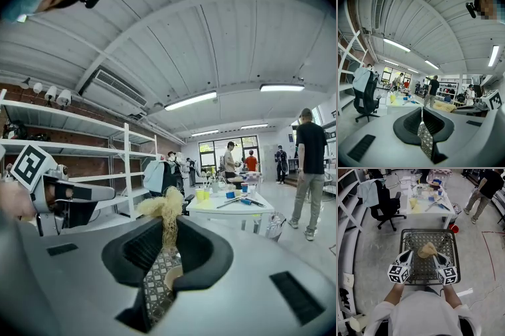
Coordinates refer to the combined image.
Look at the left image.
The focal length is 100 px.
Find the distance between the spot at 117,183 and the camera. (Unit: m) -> around 2.22 meters
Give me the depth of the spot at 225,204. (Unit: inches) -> around 26 inches
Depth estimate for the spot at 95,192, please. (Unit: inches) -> around 6 inches
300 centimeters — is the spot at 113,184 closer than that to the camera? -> yes
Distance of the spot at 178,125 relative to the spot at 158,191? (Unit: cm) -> around 373 centimeters
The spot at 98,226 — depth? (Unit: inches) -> around 53 inches
